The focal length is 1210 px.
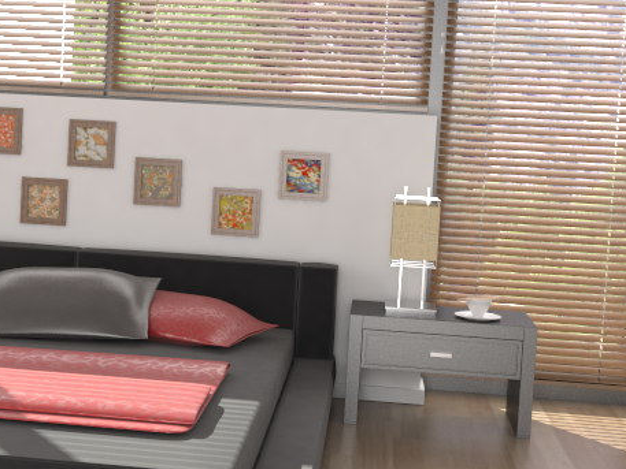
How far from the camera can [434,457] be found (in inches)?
170

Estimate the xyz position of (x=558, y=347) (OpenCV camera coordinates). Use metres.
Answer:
(1.07, 0.49, 5.42)

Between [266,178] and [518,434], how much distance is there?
4.73 ft

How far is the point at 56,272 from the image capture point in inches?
177

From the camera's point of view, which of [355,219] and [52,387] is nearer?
[52,387]

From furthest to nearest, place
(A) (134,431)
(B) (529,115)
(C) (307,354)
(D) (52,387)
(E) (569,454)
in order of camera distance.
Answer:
(B) (529,115), (C) (307,354), (E) (569,454), (D) (52,387), (A) (134,431)

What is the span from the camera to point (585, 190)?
5.30 metres

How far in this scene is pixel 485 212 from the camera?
5311mm

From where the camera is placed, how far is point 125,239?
5133 mm

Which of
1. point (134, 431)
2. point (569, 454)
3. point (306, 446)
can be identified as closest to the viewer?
point (134, 431)

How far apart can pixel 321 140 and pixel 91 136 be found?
98cm

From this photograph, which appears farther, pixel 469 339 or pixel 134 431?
pixel 469 339

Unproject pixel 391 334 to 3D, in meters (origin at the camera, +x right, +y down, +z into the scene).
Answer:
(0.29, 0.38, 4.66)

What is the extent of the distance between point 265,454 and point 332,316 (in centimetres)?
148

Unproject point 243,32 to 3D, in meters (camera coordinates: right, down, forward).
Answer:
(-0.31, -0.90, 5.37)

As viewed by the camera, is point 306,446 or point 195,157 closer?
point 306,446

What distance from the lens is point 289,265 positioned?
4.92m

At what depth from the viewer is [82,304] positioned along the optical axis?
4359mm

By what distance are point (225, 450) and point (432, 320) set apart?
1.74 m

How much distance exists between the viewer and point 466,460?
4303 mm

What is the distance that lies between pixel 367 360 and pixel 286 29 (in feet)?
5.08

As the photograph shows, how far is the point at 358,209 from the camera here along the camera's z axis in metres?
5.07

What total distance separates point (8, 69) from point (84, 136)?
24.7 inches
